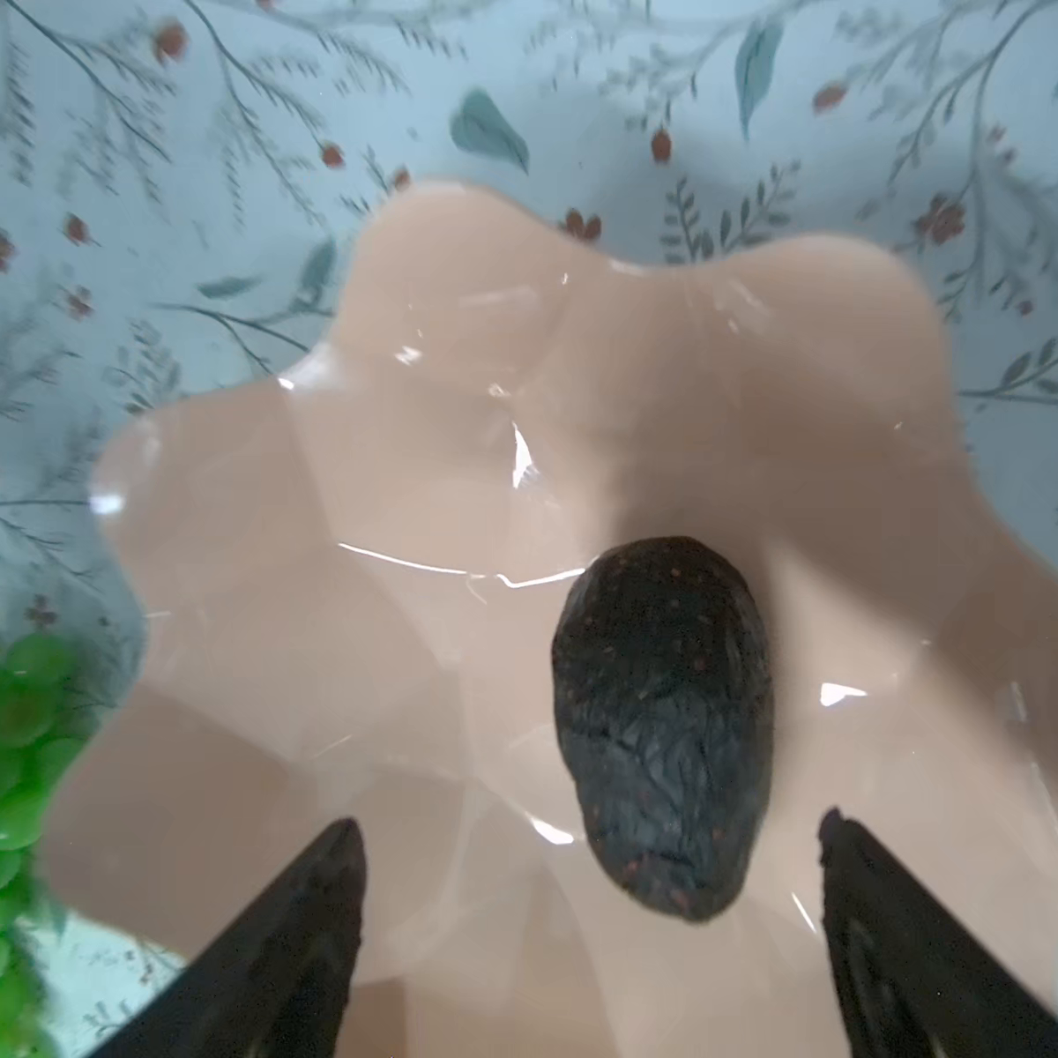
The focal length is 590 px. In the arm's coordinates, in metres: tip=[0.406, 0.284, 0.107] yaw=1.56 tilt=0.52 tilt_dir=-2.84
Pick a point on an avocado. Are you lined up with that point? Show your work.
Avocado: at (661, 725)
Going straight down, the gripper lands at: (631, 773)
Gap right in the picture ~ 0.007 m
Gap up in the picture ~ 0.010 m
Picture right, in the arm's axes = (cos(yaw), sin(yaw)) = (cos(1.56), sin(1.56)) = (0.011, 1.000)
Picture up, in the arm's axes = (-sin(yaw), cos(yaw)) = (-1.000, 0.011)
Move = gap right * picture right + gap up * picture up = 0.007 * (0.011, 1.000) + 0.010 * (-1.000, 0.011) = (-0.010, 0.007) m
Goal = tip + move = (0.406, 0.284) + (-0.010, 0.007) = (0.396, 0.291) m
Distance to move = sqrt((-0.010)**2 + 0.007**2) = 0.012 m
Lined up (within 0.02 m)? 0.012 < 0.02, so yes
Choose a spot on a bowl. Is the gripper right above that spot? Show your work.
Bowl: at (220, 513)
Going straight down, the gripper lands at: (631, 773)
Gap right in the picture ~ -0.104 m
Gap up in the picture ~ 0.053 m
Picture right, in the arm's axes = (cos(yaw), sin(yaw)) = (cos(1.56), sin(1.56)) = (0.011, 1.000)
Picture up, in the arm's axes = (-sin(yaw), cos(yaw)) = (-1.000, 0.011)
Move = gap right * picture right + gap up * picture up = -0.104 * (0.011, 1.000) + 0.053 * (-1.000, 0.011) = (-0.054, -0.103) m
Goal = tip + move = (0.406, 0.284) + (-0.054, -0.103) = (0.352, 0.181) m
Distance to move = sqrt((-0.054)**2 + (-0.103)**2) = 0.116 m
Lined up (within 0.02 m)? 0.116 >= 0.02, so no
